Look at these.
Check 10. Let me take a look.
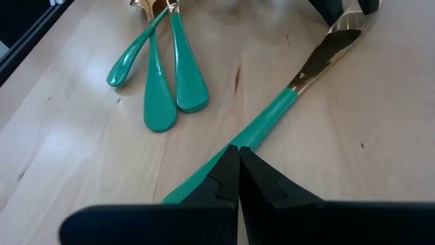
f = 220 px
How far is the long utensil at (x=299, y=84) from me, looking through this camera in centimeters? 14.2 centimeters
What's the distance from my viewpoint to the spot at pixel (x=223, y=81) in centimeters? 16.4 centimeters
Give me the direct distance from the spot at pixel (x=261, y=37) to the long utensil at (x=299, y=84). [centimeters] 6.2 centimeters
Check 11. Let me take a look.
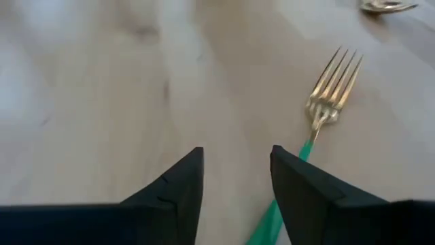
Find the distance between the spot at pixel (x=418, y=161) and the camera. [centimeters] 14.5 centimeters
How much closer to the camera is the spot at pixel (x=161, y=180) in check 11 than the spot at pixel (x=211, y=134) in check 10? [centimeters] 7.3 centimeters
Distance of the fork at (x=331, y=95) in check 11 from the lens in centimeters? 17.8 centimeters
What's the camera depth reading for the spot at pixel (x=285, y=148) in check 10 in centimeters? 12.6 centimeters
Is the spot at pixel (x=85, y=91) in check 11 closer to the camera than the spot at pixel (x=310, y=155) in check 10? nope
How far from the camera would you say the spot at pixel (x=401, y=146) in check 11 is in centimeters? 15.2 centimeters
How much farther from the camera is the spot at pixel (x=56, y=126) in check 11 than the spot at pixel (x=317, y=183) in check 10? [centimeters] 4.5 centimeters
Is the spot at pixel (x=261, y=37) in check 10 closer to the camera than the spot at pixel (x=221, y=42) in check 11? yep
